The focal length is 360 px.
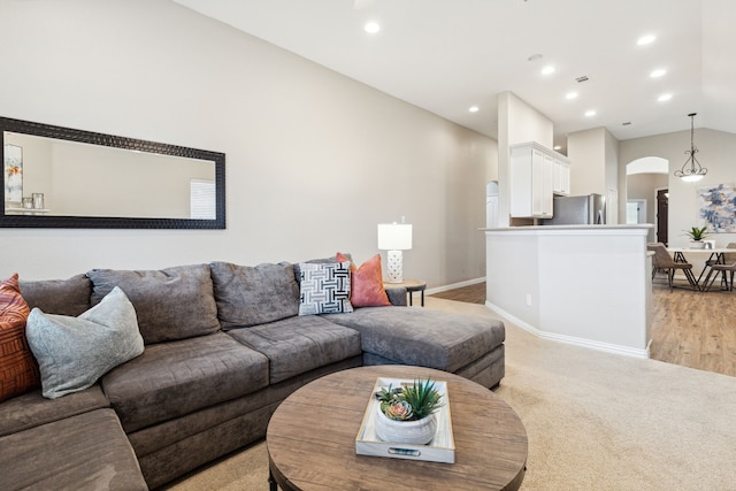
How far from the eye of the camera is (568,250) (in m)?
3.39

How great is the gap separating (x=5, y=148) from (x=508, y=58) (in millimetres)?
4674

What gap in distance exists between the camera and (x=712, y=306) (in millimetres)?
5047

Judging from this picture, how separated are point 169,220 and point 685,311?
20.6ft

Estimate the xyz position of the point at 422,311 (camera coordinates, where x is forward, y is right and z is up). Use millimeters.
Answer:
(2756, 422, -507)

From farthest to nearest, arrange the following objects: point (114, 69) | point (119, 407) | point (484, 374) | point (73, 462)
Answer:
point (114, 69) > point (484, 374) > point (119, 407) > point (73, 462)

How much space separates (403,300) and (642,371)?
190 cm

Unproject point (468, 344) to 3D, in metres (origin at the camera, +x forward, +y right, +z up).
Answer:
(2.15, 0.61, -0.60)

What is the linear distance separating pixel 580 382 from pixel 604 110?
5429mm

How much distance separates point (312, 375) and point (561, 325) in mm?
2594

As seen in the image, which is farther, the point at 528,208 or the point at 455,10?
the point at 528,208

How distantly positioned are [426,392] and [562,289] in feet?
9.40

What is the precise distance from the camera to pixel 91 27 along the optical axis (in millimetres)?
2605

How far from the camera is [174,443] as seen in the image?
5.11 feet

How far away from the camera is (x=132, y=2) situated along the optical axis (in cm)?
278

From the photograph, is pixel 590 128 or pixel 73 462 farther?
pixel 590 128

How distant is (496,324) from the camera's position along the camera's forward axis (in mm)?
2449

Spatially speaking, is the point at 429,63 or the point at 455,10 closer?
the point at 455,10

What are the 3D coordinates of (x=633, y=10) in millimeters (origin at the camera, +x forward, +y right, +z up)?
(3291, 2447, 2166)

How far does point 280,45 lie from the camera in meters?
3.74

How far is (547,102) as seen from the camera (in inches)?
222

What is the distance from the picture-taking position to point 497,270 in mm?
4668

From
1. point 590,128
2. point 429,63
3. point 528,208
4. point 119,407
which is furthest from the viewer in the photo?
point 590,128
